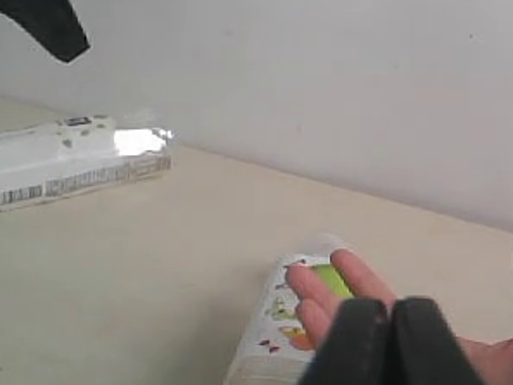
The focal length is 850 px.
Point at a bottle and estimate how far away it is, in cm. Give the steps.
Position in the image: (54, 161)
Endpoints: (30, 128), (46, 201)
Apparent size = √((46 − 30)² + (201 − 128)²) = 75 px
Real size ≈ 6.1 cm
Distance from the camera = focal length × real size ÷ apparent size = 850 × 6.1 ÷ 75 = 69.1 cm
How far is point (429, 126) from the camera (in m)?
0.739
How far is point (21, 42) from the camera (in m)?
0.891
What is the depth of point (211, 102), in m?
0.822
